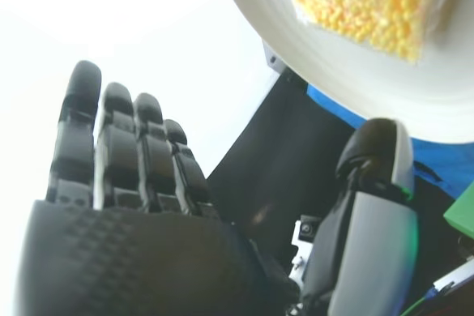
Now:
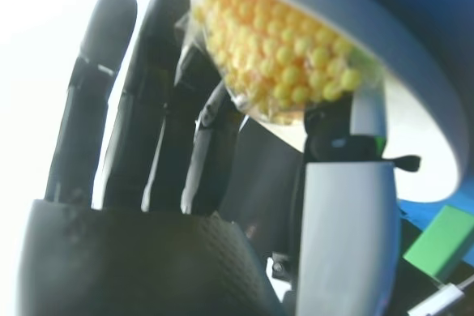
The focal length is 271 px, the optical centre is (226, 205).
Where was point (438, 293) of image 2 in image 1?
[465, 265]
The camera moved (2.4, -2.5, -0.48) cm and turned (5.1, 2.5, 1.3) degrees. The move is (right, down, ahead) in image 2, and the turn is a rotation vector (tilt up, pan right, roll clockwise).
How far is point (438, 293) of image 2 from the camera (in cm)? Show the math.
Same point in image 1: (465, 265)
Lens distortion: too large to triangulate
Estimated depth ≈ 49.8 cm
